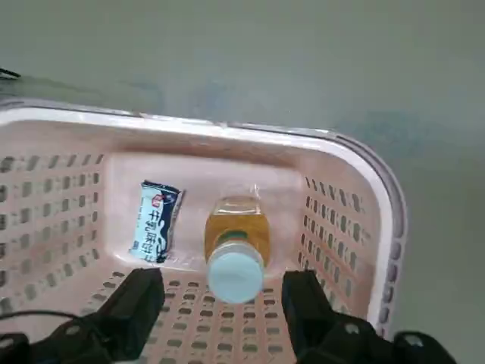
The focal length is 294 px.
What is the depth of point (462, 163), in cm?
35.1
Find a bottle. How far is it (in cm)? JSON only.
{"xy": [235, 237], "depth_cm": 22.4}
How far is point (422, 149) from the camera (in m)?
0.349
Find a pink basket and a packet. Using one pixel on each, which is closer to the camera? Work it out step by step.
Pink basket: pixel (374, 175), depth ~ 17.9 cm
Packet: pixel (154, 231), depth ~ 33.4 cm
Comparison: 17.9 < 33.4
Answer: pink basket
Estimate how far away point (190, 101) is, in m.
0.342
